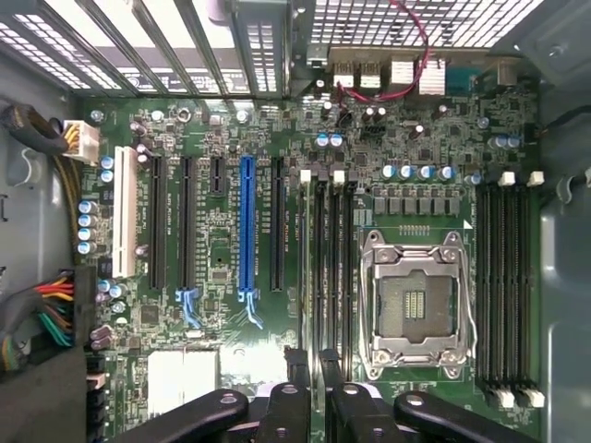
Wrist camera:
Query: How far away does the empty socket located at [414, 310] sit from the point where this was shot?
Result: 0.251 m
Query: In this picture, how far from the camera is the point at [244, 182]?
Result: 0.244 m
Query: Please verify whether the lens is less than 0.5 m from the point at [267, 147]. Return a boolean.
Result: true
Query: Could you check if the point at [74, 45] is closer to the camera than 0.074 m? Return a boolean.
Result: false
